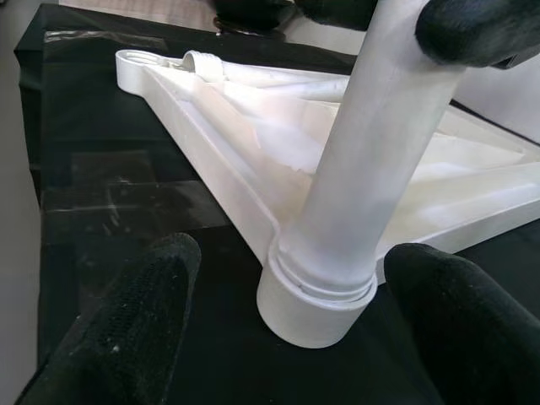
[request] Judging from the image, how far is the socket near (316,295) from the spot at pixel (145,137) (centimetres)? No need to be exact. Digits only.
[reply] 21
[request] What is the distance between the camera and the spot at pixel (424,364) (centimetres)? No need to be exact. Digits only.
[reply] 8
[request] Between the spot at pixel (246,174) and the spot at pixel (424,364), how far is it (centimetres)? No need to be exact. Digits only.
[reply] 15
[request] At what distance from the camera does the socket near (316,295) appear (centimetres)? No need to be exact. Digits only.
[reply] 14
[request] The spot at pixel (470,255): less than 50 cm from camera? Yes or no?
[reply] yes
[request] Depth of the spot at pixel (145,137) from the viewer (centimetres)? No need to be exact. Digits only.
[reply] 28
